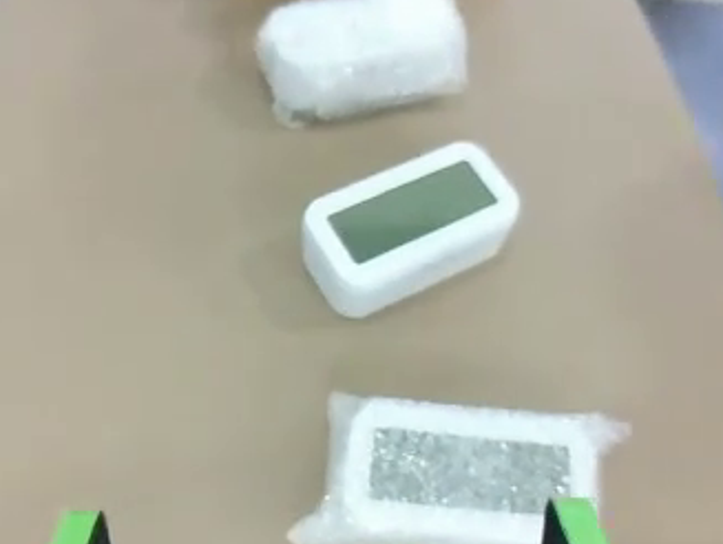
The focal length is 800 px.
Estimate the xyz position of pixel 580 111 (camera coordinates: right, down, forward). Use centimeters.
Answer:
(18.0, -13.1, 63.7)

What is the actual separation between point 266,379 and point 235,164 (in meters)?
0.171

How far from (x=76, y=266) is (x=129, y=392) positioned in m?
0.103

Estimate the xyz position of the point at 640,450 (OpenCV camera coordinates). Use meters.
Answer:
(0.179, 0.112, 0.487)

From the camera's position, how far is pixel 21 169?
1.855 ft

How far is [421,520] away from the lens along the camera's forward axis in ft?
1.313

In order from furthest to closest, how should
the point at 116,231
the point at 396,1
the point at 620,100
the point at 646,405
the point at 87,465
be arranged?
the point at 620,100 → the point at 396,1 → the point at 116,231 → the point at 646,405 → the point at 87,465

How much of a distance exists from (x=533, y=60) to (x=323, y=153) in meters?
0.212

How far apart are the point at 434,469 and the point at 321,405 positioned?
0.099 meters

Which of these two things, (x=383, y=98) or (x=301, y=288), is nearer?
(x=301, y=288)

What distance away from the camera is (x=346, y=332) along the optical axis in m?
0.516

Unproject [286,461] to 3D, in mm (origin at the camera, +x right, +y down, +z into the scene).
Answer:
(-44, 112, 468)

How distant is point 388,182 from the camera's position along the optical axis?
524mm

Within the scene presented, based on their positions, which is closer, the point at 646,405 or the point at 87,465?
the point at 87,465

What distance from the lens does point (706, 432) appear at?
49.7 centimetres

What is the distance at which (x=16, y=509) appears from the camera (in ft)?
1.429

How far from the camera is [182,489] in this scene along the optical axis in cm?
45.2

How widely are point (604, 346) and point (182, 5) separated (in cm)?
45.0

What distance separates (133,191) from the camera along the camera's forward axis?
1.840 feet

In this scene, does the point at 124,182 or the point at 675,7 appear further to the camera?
the point at 675,7

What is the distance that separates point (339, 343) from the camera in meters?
0.510

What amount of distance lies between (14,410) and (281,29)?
1.076ft

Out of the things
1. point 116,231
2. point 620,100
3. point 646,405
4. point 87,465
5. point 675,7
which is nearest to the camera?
point 87,465
